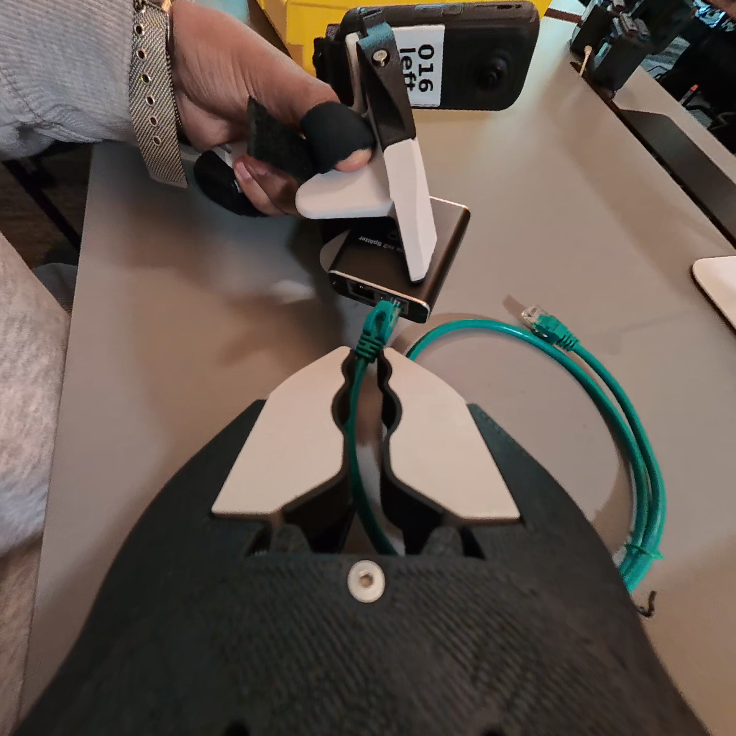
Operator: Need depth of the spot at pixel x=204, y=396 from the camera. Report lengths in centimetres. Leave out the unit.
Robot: 15.8
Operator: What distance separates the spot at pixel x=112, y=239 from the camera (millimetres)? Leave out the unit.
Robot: 185
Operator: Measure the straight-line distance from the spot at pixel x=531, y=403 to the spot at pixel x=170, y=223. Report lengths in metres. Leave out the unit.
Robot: 0.259
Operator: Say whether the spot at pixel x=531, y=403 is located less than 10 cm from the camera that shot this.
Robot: no
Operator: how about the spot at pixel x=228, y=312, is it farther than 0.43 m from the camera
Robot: no
